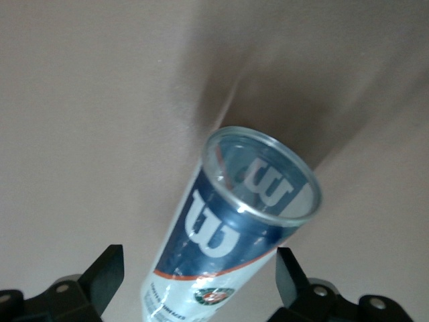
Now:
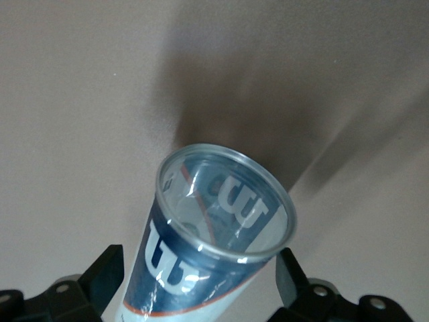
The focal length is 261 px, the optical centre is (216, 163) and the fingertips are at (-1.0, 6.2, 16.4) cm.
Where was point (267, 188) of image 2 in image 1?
[293, 169]
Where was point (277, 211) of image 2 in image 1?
[302, 189]
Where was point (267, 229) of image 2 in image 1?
[292, 205]
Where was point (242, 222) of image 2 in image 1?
[267, 201]
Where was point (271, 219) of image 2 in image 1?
[296, 197]
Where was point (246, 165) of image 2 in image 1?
[275, 148]
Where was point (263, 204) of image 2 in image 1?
[287, 183]
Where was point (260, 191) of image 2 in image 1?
[286, 172]
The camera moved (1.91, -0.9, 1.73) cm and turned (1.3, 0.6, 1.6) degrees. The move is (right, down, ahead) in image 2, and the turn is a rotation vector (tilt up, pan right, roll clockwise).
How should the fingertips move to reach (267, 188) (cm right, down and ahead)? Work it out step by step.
In image 1: (293, 169)
Lens distortion: small
With the camera's turn undone = (293, 169) rotated by (-1.3, -0.6, -1.6) degrees = (290, 173)
Disparity in x = 290 - 267 = 23 px
Pixels from centre = 290 - 216 = 74 px
Depth = (focal length × move right - pixels from centre × move ahead) / disparity = (261 × 1.91 - 74 × 1.73) / 23 = (498.51 - 128.02) / 23 = 370.49 / 23 = 16.1 cm
Right of the camera = (x - centre x) × depth / focal length = (267 - 216) × 16.1 / 261 = 3.1 cm
Down from the camera = (y - centre y) × depth / focal length = (188 - 163) × 16.1 / 261 = 1.5 cm
Offset = (right, down, depth) - fingertips = (3.1, 1.5, 16.1) - (-1.0, 6.2, 16.4) = (4.1, -4.7, -0.3) cm
Between the fingers? no
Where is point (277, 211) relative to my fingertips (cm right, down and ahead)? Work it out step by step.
In image 1: (302, 189)
Lens distortion: small
With the camera's turn undone = (302, 189) rotated by (-1.3, -0.6, -1.6) degrees = (300, 193)
Disparity in x = 300 - 277 = 23 px
Pixels from centre = 300 - 216 = 84 px
Depth = (focal length × move right - pixels from centre × move ahead) / disparity = (261 × 1.91 - 84 × 1.73) / 23 = (498.51 - 145.32) / 23 = 353.19 / 23 = 15.4 cm
Right of the camera = (x - centre x) × depth / focal length = (277 - 216) × 15.4 / 261 = 3.6 cm
Down from the camera = (y - centre y) × depth / focal length = (211 - 163) × 15.4 / 261 = 2.8 cm
Offset = (right, down, depth) - fingertips = (3.6, 2.8, 15.4) - (-1.0, 6.2, 16.4) = (4.6, -3.4, -1.0) cm
Between the fingers? no
